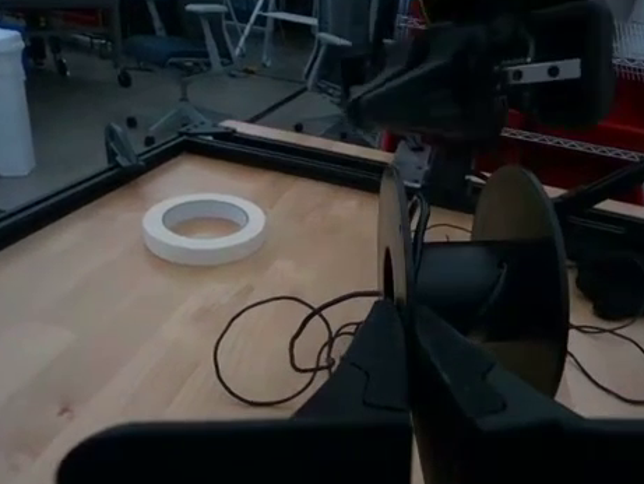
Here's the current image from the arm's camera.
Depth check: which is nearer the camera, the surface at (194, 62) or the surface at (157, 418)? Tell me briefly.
The surface at (157, 418) is closer.

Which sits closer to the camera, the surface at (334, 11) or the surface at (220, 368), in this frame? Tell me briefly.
The surface at (220, 368) is closer to the camera.

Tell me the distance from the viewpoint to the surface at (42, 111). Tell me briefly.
I'd say 3.15 metres.

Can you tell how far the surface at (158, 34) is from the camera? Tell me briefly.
The depth is 3.00 metres.

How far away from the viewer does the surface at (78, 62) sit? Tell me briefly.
Maybe 4.40 metres.

